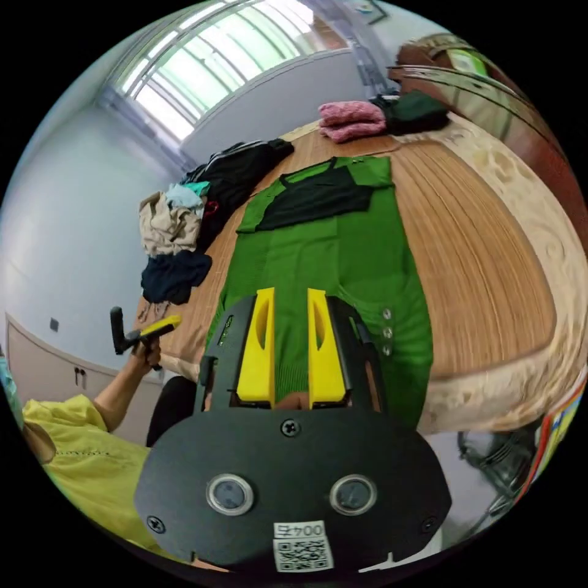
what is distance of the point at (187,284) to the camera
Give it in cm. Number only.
60.5

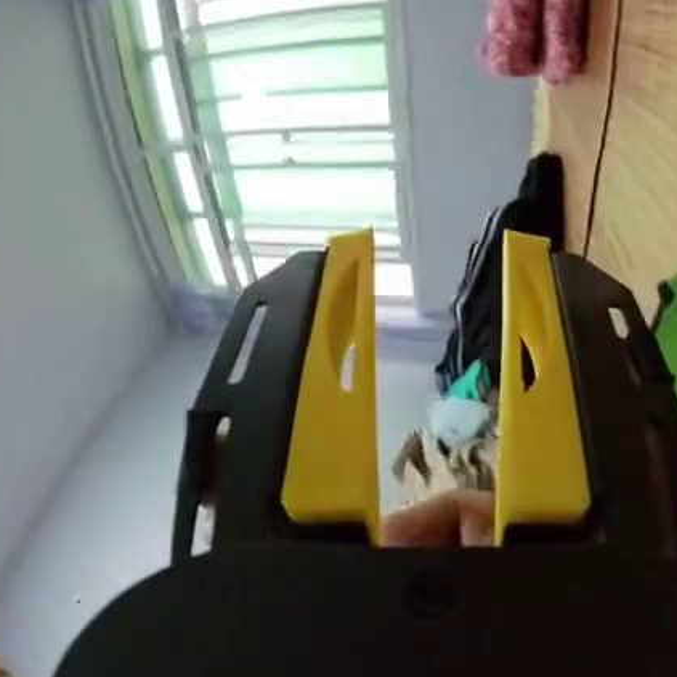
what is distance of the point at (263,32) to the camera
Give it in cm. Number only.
204.3

